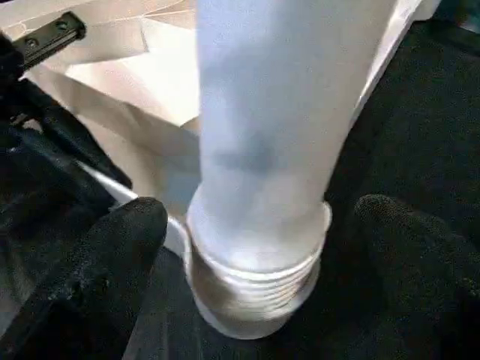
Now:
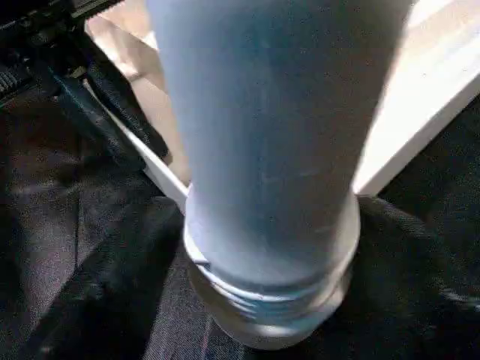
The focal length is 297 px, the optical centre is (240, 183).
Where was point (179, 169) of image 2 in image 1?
hidden
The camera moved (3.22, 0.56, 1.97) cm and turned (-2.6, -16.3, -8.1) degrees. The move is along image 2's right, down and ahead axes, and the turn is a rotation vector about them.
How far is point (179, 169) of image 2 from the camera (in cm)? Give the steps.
Same point in image 1: hidden, so can't triangulate
Depth by eye ≈ 20.1 cm
